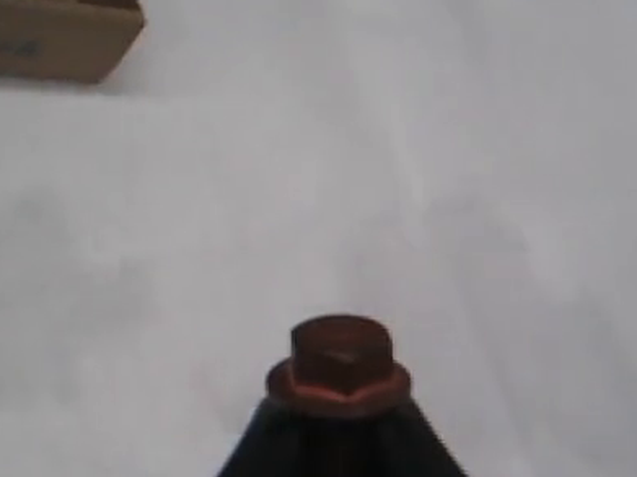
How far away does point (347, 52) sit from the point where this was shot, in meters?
0.493 meters
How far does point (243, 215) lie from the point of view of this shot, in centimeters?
40.2 centimeters
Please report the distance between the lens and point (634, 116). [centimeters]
63.7 centimeters
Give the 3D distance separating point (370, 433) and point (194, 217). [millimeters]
293 millimeters
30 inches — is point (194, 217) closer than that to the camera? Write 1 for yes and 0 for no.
1
